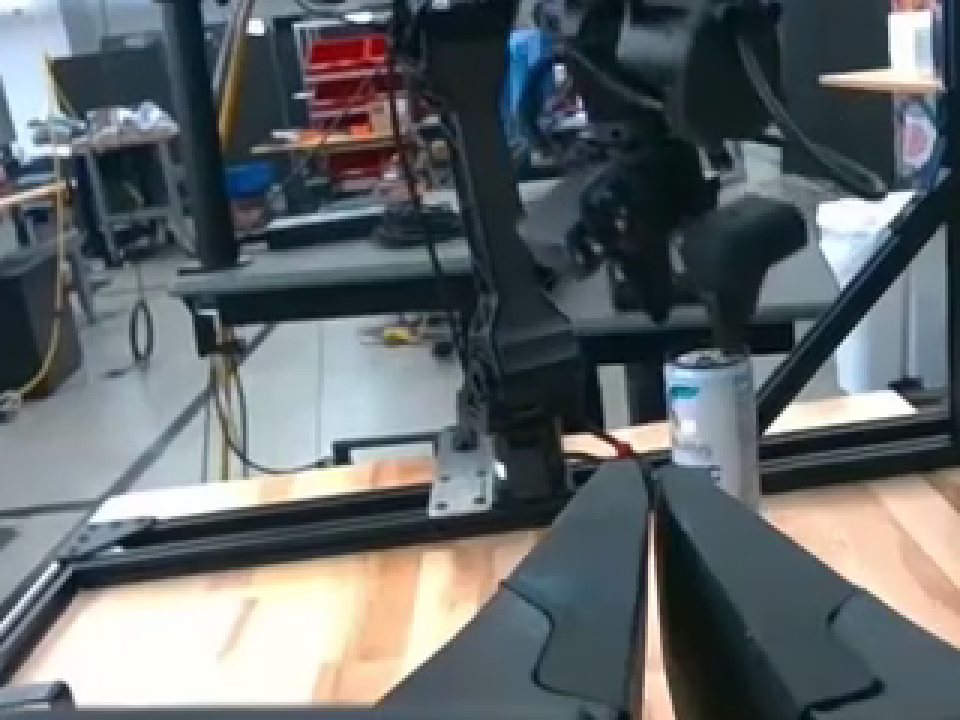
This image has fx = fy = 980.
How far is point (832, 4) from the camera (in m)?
4.576
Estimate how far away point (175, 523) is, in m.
0.828
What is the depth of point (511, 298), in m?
0.728
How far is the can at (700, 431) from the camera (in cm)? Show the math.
Physical span ≈ 5.7 cm
Edges: (670, 434), (756, 426)
Span in the image = √((756 - 670)² + (434 - 426)²) = 86 px
Depth = focal length · physical span / span in the image = 980 · 5.7 / 86 = 65.0 cm
